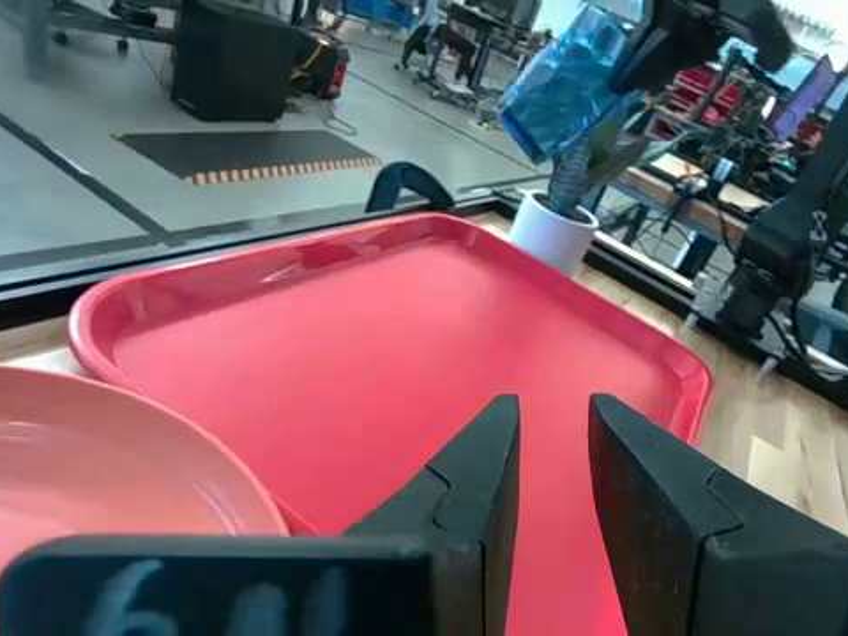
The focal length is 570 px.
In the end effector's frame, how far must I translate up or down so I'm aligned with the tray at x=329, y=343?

Down by 9.6 centimeters.

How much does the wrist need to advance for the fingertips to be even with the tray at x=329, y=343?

About 27.7 centimeters.

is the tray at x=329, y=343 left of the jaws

Yes.

